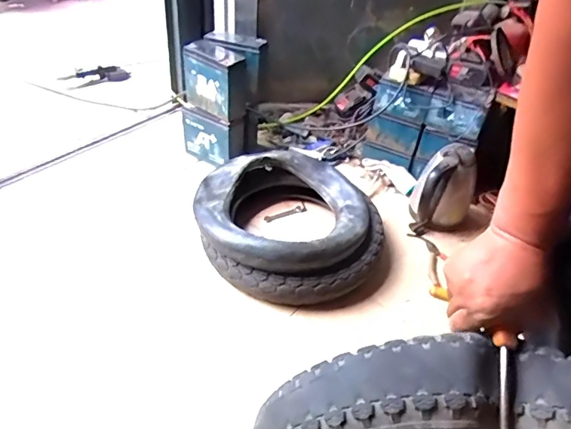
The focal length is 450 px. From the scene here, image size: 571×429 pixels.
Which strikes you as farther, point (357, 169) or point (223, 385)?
point (357, 169)

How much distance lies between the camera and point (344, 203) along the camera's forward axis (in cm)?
114.7

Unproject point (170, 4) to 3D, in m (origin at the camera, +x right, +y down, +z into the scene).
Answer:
(-0.392, -0.719, 1.537)

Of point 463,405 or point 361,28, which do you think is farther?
point 361,28

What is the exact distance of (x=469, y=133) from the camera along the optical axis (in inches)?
48.73

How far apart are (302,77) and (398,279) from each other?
79.1 centimetres

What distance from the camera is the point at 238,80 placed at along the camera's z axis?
1233mm

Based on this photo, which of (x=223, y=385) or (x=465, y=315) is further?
(x=223, y=385)

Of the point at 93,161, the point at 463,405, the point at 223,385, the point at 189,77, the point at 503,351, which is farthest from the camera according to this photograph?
the point at 93,161

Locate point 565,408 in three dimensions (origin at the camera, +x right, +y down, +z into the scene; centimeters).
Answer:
(26.6, 18.4, 42.8)

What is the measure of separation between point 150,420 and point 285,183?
2.188 ft

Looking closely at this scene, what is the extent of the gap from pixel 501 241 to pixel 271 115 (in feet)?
3.806

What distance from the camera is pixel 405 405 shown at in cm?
42.6

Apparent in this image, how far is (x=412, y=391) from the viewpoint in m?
0.431

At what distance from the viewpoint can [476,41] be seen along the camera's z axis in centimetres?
135.5

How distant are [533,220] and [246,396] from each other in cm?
77.7

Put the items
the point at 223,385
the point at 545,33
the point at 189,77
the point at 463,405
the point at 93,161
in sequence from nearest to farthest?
the point at 545,33 < the point at 463,405 < the point at 223,385 < the point at 189,77 < the point at 93,161

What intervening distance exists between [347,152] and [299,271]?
619 mm

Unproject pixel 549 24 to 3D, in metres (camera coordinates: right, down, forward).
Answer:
(0.191, -0.138, 0.327)

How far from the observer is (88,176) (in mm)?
1357

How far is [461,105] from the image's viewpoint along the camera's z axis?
122.0 cm

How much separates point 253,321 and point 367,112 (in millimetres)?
749

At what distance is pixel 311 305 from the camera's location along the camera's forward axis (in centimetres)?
99.3
